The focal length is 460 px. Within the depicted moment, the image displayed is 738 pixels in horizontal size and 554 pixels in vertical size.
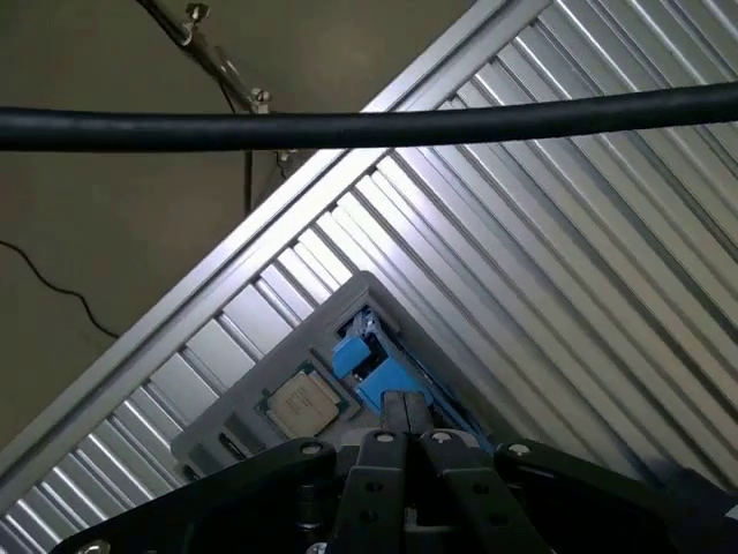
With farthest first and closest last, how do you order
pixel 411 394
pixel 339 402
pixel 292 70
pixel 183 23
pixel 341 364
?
pixel 292 70
pixel 183 23
pixel 339 402
pixel 341 364
pixel 411 394

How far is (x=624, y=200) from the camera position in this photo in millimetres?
338

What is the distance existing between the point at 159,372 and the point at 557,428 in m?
0.311

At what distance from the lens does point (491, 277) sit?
0.343 m

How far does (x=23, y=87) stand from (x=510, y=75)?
1.389 metres

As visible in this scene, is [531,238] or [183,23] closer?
[531,238]

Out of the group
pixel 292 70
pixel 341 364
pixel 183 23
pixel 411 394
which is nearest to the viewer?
pixel 411 394

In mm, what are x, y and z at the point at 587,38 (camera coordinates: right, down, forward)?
(163, -181, 334)

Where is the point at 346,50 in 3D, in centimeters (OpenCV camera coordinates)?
(-5.8, -60.6, 118.0)

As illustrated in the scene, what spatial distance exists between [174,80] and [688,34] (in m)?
1.182

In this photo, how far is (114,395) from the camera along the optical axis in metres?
0.351

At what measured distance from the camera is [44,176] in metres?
1.205

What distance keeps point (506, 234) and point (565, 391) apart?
129mm

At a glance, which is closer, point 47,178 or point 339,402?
point 339,402

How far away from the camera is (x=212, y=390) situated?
1.143ft

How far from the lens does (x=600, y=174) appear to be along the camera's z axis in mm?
338

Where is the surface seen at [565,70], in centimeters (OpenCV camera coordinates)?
(14.7, -15.7, 33.5)

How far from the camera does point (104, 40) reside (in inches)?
46.57

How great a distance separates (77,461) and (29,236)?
1.128 m

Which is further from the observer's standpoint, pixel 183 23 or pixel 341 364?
pixel 183 23

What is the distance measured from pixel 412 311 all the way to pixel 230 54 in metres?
1.128

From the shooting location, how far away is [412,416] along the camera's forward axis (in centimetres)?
13.3

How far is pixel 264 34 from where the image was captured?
1188 millimetres
